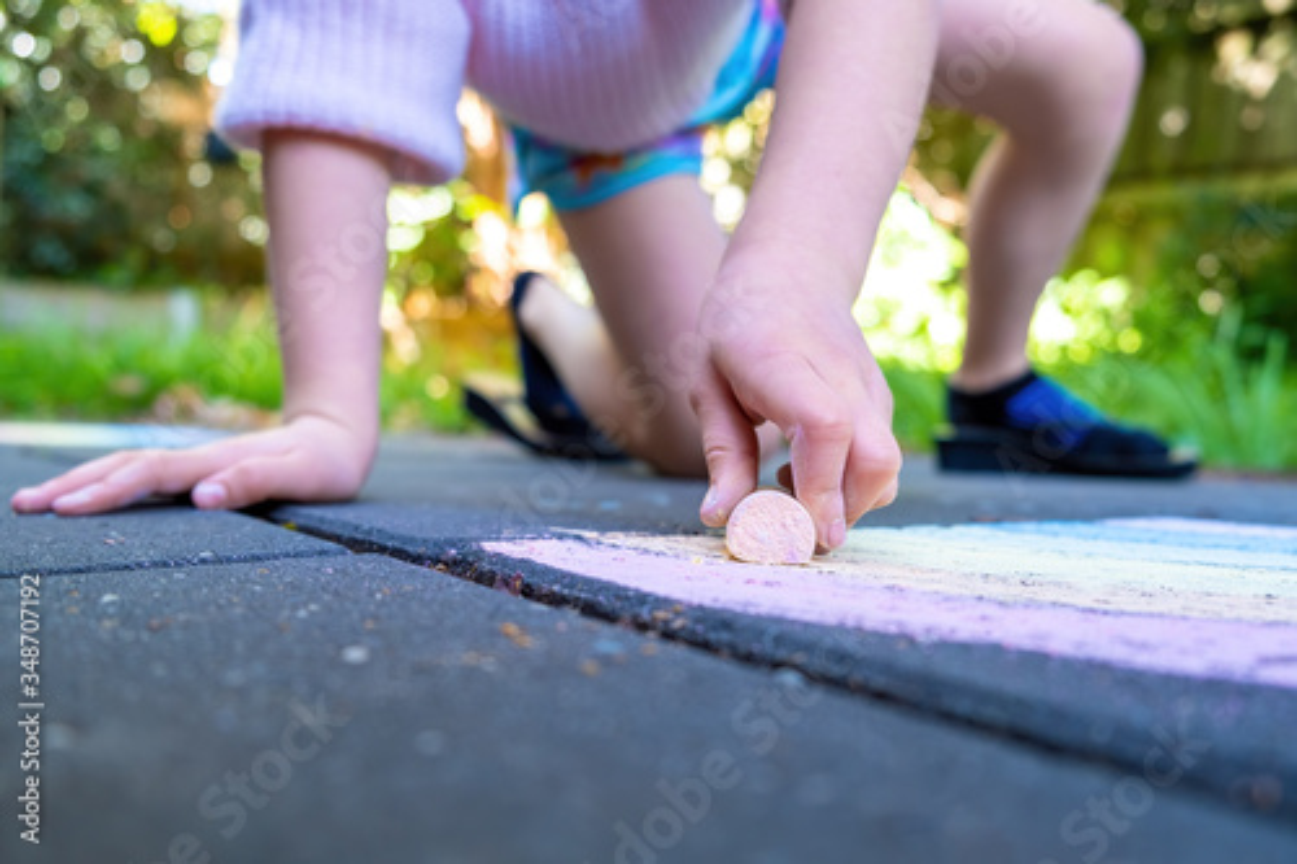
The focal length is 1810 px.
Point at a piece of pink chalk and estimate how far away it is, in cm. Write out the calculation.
Pixel: (771, 530)
Edges: (727, 525), (813, 535)
Size in pixels = sqrt((813 - 727)**2 + (535 - 525)**2) = 87 px
Physical size ~ 2.5 cm
Depth = focal length * physical size / size in pixels = 1810 * 2.5 / 87 = 52.0 cm
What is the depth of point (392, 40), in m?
0.72
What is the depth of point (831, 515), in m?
0.52
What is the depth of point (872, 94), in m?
0.57
